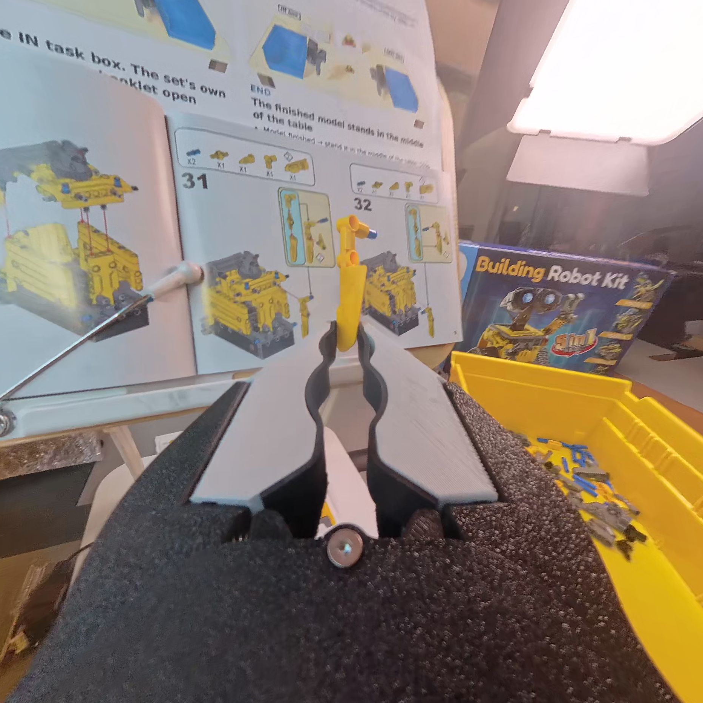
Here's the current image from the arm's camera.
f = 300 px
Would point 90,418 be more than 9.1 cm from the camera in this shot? yes
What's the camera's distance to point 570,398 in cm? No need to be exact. 38
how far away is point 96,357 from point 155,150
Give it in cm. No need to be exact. 10
